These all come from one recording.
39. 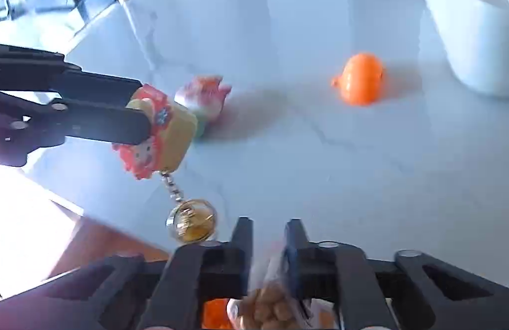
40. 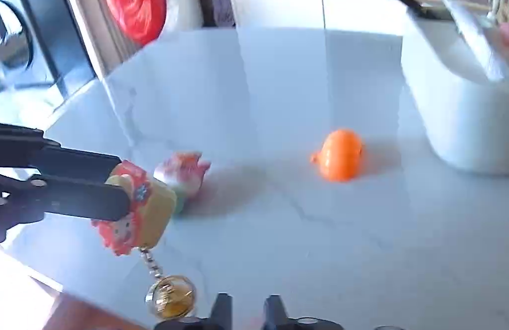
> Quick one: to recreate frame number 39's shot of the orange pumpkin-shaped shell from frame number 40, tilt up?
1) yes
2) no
2
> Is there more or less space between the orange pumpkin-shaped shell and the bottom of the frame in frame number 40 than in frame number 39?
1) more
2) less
2
